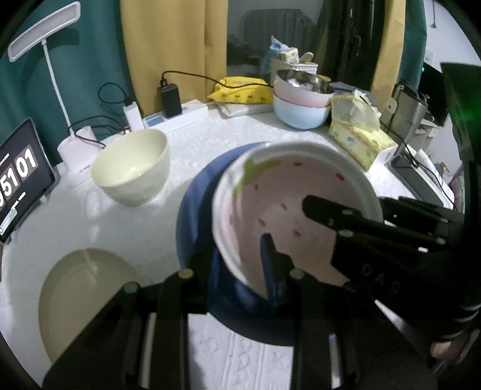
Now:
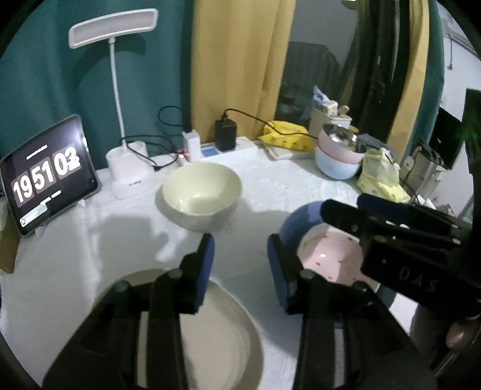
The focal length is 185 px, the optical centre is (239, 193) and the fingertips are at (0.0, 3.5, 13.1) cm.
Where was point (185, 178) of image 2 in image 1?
[117, 152]
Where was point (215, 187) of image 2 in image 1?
[149, 156]
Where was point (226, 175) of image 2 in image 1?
[158, 140]
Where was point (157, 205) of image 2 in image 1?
[98, 185]
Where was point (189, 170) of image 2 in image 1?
[121, 142]
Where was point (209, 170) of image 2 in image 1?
[140, 138]
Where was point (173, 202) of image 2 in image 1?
[105, 180]
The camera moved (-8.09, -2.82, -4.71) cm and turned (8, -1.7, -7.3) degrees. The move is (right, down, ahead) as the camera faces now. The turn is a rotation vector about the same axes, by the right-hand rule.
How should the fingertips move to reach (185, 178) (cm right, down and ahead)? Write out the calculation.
Match in image 1: (117, 152)
Lens distortion: too large to triangulate
Depth by eye ≈ 29.9 cm
Right of the camera ≈ -9.0 cm
Down from the camera ≈ -2.5 cm
From the fingertips = (right, down, depth) − fingertips = (-9.0, -2.5, 29.9) − (0.0, 3.5, 13.1) = (-9.0, -6.0, 16.8) cm
Between the fingers? no
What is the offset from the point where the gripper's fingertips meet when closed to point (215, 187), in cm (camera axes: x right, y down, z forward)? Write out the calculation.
Match in image 1: (149, 156)
Lens distortion: too large to triangulate
Depth by eye ≈ 32.3 cm
Right of the camera = (x − centre x) × depth / focal length = (215 − 239) × 32.3 / 185 = -4.2 cm
Down from the camera = (y − centre y) × depth / focal length = (187 − 193) × 32.3 / 185 = -1.0 cm
From the fingertips = (right, down, depth) − fingertips = (-4.2, -1.0, 32.3) − (0.0, 3.5, 13.1) = (-4.2, -4.5, 19.2) cm
Between the fingers? no
